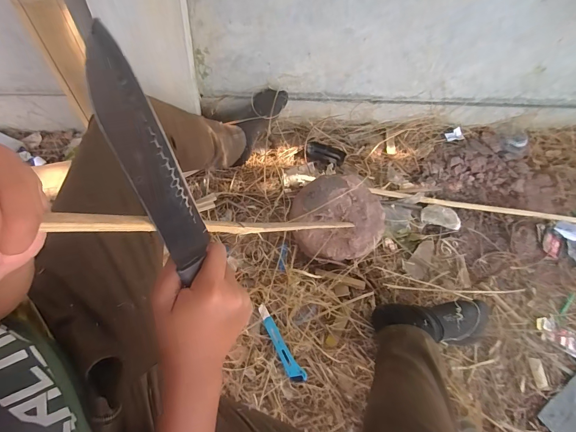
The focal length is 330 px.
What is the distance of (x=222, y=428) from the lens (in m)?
0.37

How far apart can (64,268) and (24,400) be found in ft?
0.67

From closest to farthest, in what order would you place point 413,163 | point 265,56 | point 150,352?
point 150,352 < point 265,56 < point 413,163

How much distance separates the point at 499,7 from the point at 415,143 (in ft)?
1.19

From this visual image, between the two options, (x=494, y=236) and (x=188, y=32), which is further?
(x=494, y=236)

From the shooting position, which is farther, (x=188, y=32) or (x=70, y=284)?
(x=188, y=32)

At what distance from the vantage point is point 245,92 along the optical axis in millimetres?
890

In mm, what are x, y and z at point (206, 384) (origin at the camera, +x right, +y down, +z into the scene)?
(-74, 150, 286)

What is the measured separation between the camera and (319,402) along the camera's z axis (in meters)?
0.68

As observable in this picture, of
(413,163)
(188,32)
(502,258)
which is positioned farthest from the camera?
(413,163)

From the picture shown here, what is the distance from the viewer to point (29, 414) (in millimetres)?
219

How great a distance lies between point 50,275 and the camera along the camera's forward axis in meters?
0.38

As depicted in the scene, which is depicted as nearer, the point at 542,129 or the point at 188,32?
the point at 188,32

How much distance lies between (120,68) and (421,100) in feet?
3.08

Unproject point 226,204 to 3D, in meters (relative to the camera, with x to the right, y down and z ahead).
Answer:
(-0.170, -0.031, 0.875)

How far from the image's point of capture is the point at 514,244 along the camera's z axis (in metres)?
0.90

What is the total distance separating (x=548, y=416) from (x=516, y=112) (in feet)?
2.54

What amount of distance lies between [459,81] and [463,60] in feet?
0.22

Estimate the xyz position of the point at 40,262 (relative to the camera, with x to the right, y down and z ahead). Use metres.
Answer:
(-0.316, 0.059, 0.386)

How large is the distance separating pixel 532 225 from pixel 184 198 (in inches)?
38.68

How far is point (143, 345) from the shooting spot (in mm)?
381

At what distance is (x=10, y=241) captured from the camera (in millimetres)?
143

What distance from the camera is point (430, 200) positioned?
925mm
